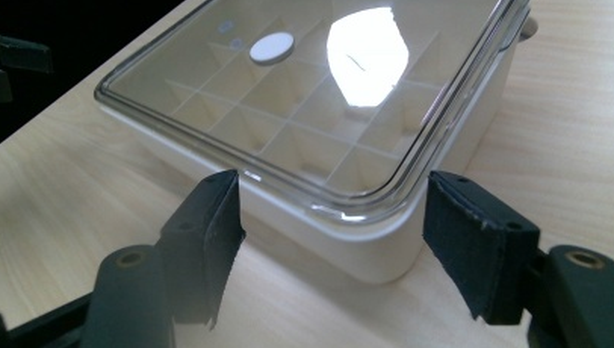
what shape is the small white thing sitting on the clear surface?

it's round and flat.

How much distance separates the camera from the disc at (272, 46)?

About 0.242 m from the camera.

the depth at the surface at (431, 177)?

Approximately 0.098 m.

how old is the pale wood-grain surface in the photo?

i can't tell how old it is from a photo.

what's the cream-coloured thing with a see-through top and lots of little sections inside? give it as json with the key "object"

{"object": "compartment storage box"}

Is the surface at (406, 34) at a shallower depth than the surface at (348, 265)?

no

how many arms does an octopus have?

eight arms

